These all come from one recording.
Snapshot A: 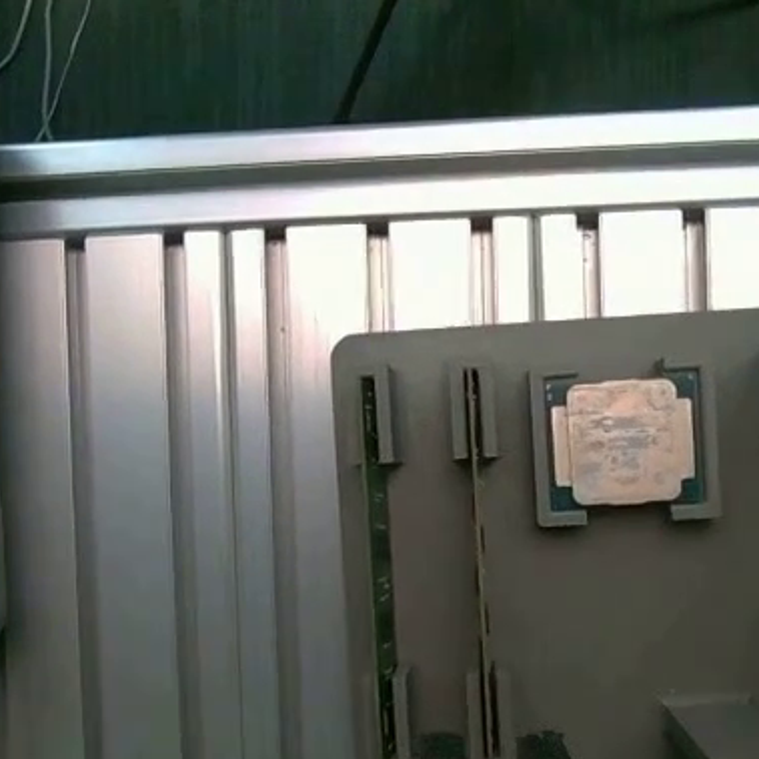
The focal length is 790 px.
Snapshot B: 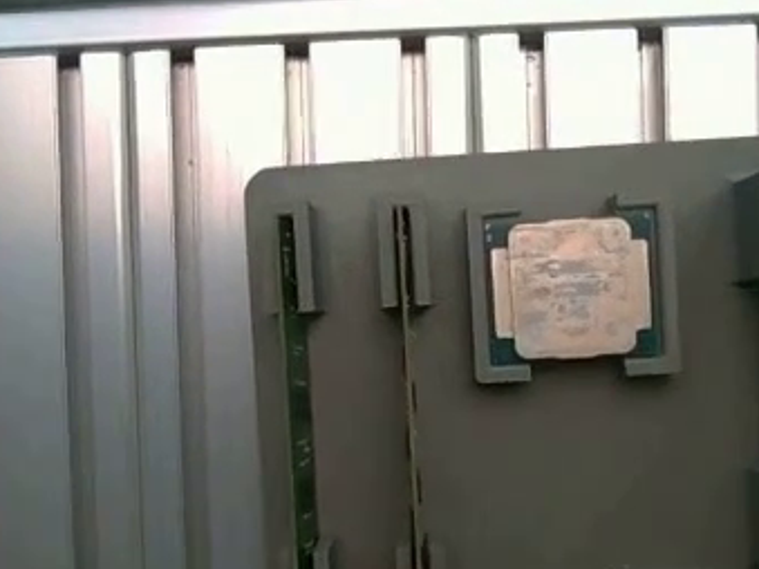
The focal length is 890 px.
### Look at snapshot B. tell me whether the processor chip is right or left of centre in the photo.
right

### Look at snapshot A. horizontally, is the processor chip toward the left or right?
right

